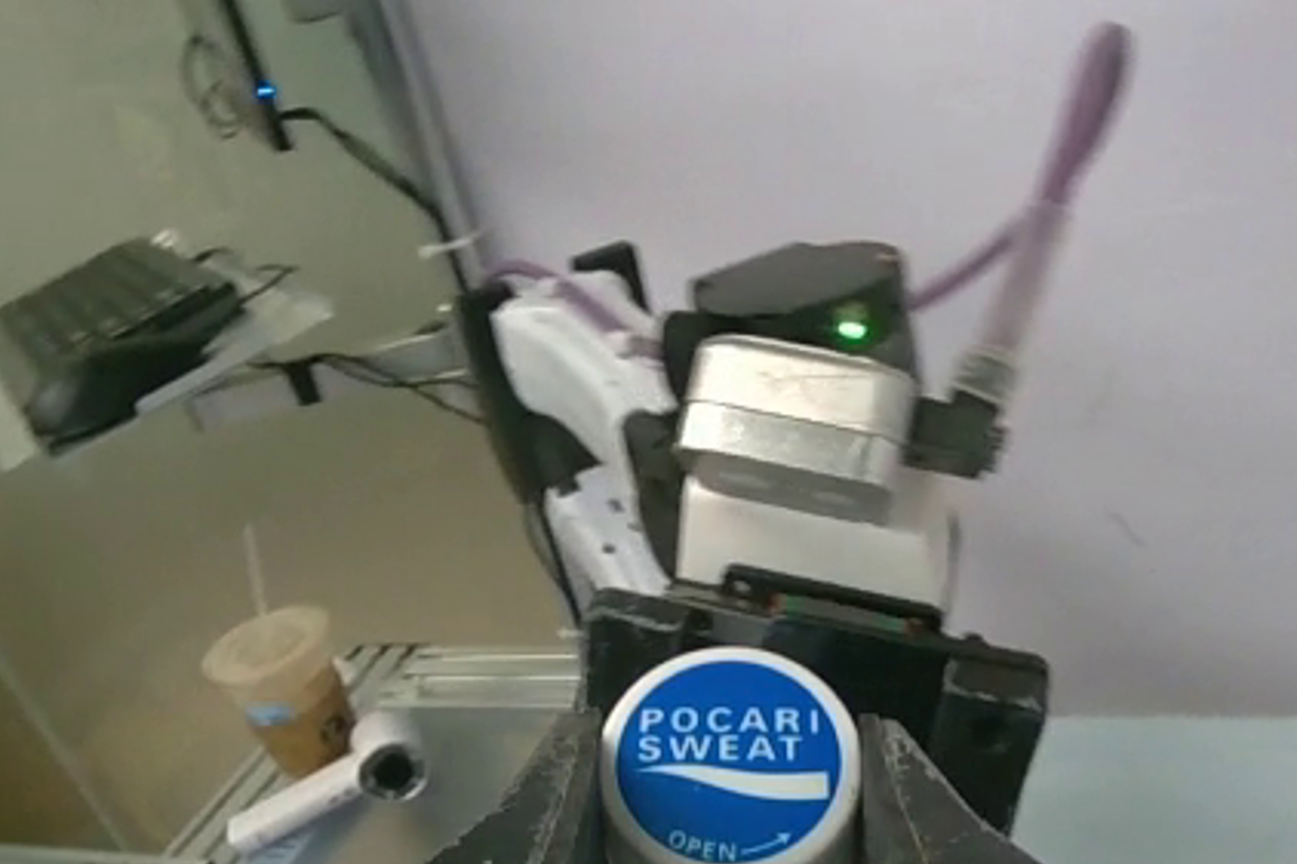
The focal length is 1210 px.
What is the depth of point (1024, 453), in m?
0.815
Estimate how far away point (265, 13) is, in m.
0.759
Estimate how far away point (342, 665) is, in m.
1.098
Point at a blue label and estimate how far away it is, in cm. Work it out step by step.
Position in the image: (726, 757)
Edges: (616, 762), (840, 762)
Apparent span = 840 - 616 = 224 px
True span ≈ 2.4 cm
Depth = focal length · true span / apparent span = 1210 · 2.4 / 224 = 13.0 cm
